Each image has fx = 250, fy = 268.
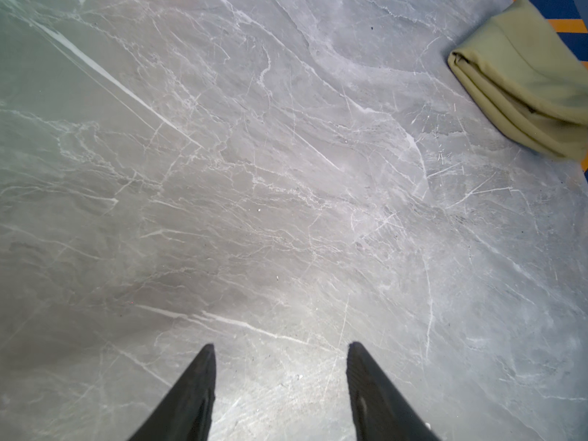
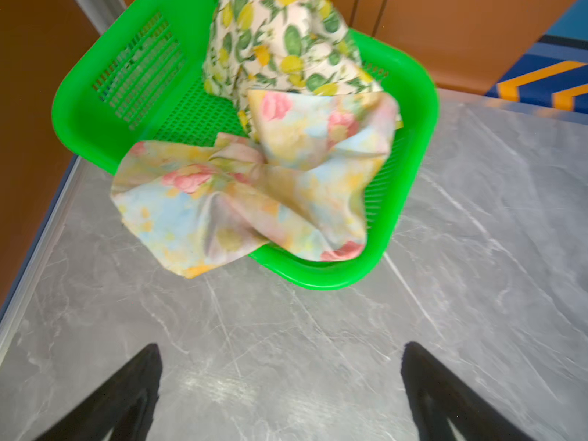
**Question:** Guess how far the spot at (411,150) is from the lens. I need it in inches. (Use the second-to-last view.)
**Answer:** It's roughly 11.1 in from the lens.

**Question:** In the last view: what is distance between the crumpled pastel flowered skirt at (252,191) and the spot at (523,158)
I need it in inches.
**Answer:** About 15.8 in apart.

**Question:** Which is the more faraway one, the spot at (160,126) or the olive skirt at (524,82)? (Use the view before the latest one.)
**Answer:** The olive skirt at (524,82), it's more distant.

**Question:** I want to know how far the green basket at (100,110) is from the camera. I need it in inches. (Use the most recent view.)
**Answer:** The camera is 11.3 in from the green basket at (100,110).

